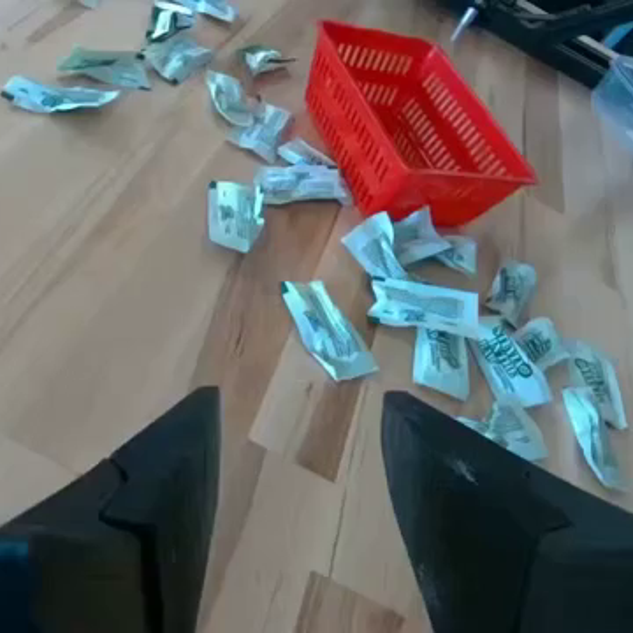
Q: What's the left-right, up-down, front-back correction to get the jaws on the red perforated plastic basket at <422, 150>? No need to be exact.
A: right: 5 in, up: 1 in, forward: 14 in
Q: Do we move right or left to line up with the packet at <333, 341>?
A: right
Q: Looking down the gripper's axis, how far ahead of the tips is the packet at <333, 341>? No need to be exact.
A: around 7 in
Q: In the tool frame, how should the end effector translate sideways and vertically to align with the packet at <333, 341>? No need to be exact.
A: right: 1 in, down: 2 in
